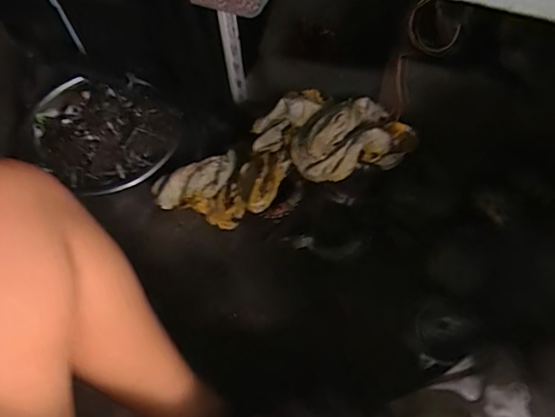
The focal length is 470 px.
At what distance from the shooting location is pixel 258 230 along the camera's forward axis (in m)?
0.816

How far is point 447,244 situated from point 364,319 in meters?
0.171

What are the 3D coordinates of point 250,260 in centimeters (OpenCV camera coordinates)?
(-4.7, 9.0, 80.5)

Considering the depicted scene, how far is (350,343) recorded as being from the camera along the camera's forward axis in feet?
2.356

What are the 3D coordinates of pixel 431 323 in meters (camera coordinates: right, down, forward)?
(0.227, 0.170, 0.693)

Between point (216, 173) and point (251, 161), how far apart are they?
6.8 centimetres

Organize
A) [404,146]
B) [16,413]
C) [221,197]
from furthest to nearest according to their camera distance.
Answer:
[221,197]
[404,146]
[16,413]

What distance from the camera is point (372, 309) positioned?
732mm

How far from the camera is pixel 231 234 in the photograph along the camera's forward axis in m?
0.820

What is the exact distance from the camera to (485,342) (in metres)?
0.660

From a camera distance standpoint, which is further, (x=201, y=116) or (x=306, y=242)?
(x=201, y=116)

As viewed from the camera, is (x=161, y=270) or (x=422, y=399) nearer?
(x=422, y=399)

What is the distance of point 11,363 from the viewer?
1.186ft

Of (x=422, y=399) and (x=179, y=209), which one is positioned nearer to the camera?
(x=422, y=399)

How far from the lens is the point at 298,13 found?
89.2cm

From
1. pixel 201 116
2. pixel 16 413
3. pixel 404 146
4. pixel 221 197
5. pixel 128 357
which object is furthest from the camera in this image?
pixel 201 116

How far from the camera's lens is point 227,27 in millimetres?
753

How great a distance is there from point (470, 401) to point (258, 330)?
0.322m

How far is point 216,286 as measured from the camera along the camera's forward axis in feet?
2.586

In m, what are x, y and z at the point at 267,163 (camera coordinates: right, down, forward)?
(-0.016, -0.074, 0.770)

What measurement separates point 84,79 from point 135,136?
184 mm

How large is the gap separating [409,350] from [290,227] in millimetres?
272

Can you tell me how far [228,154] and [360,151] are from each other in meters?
0.248
